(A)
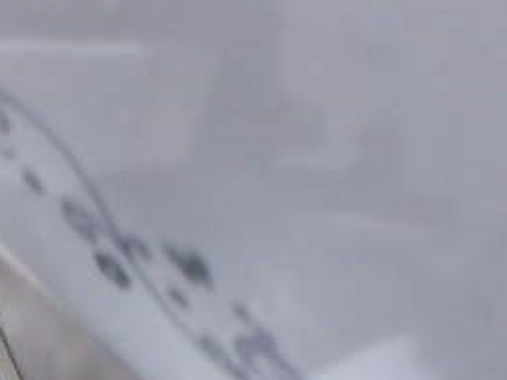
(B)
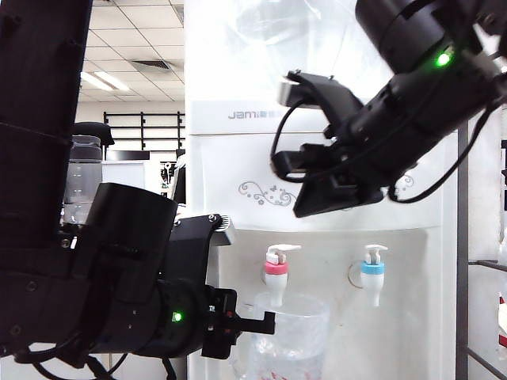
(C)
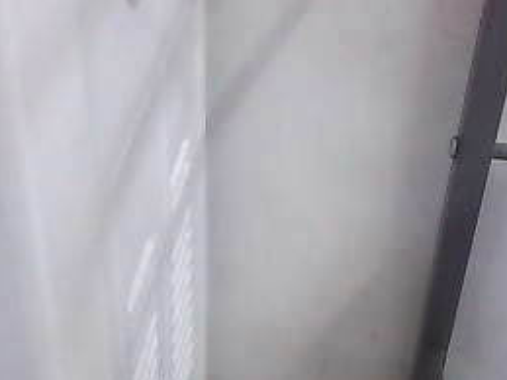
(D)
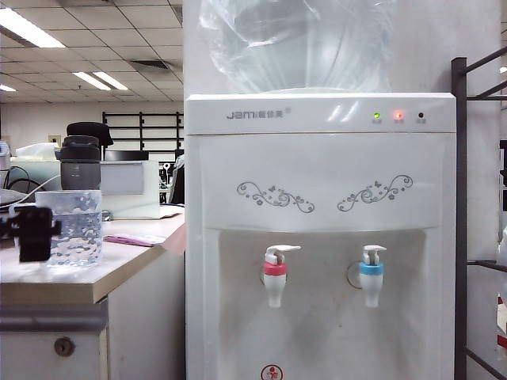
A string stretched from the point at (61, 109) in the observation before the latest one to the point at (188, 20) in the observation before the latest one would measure 8.3in.
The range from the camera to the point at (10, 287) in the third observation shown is 9.2in.
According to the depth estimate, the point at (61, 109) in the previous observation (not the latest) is 9.5in from the camera.
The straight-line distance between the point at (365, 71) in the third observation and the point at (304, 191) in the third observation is 3.4in.
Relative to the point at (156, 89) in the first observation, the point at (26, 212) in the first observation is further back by 1.7in.
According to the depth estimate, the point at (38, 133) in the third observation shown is 8.8in from the camera.
